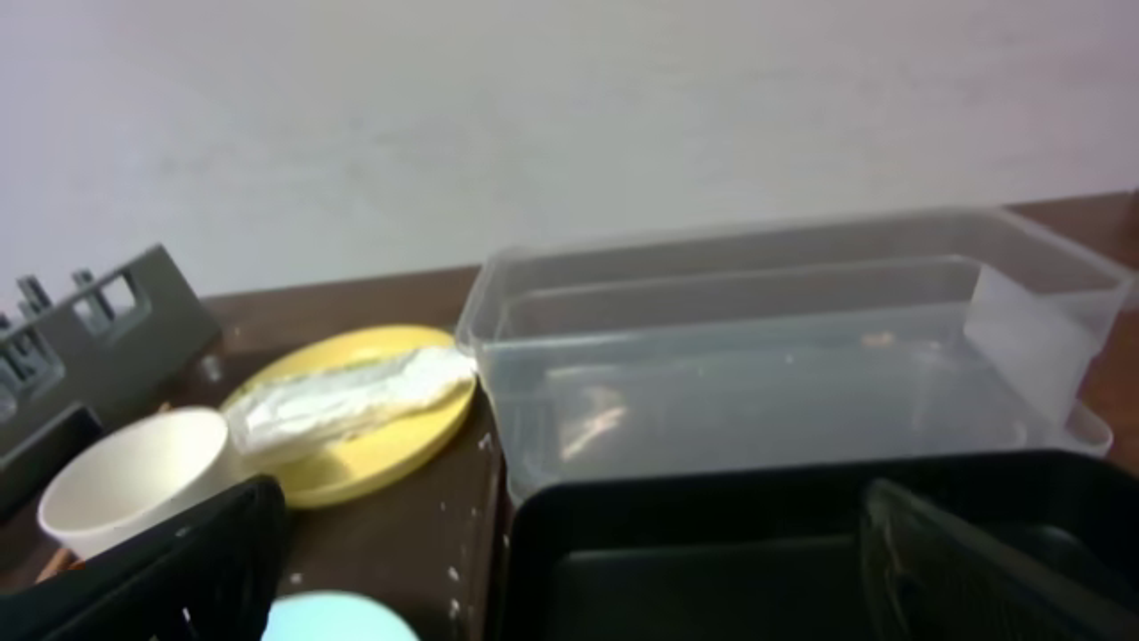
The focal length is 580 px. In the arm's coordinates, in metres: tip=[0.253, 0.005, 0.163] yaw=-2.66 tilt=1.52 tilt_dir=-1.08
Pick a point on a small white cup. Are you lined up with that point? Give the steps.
Small white cup: pixel (164, 463)
Where the gripper would land if lowered straight down: below the image
Offset right in the image ~ -0.219 m
Offset up in the image ~ 0.151 m
Image right, in the arm's axes = (cos(yaw), sin(yaw)) = (cos(-2.66), sin(-2.66)) = (-0.886, -0.463)
Image up, in the arm's axes = (-sin(yaw), cos(yaw)) = (0.463, -0.886)
Move = offset right * image right + offset up * image up = -0.219 * (-0.886, -0.463) + 0.151 * (0.463, -0.886) = (0.264, -0.032) m
New position = tip + move = (0.253, 0.005) + (0.264, -0.032) = (0.517, -0.027) m
Distance to move = sqrt(0.264**2 + (-0.032)**2) = 0.266 m
Lined up (within 0.02 m)? 0.266 >= 0.02, so no
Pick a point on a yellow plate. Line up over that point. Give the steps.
Yellow plate: pixel (362, 463)
Where the gripper would land if lowered straight down: below the image
Offset right in the image ~ -0.159 m
Offset up in the image ~ 0.213 m
Image right, in the arm's axes = (cos(yaw), sin(yaw)) = (cos(-2.66), sin(-2.66)) = (-0.886, -0.463)
Image up, in the arm's axes = (-sin(yaw), cos(yaw)) = (0.463, -0.886)
Move = offset right * image right + offset up * image up = -0.159 * (-0.886, -0.463) + 0.213 * (0.463, -0.886) = (0.239, -0.115) m
New position = tip + move = (0.253, 0.005) + (0.239, -0.115) = (0.492, -0.110) m
Distance to move = sqrt(0.239**2 + (-0.115)**2) = 0.265 m
Lined up before the move (within 0.02 m)? 0.265 >= 0.02, so no
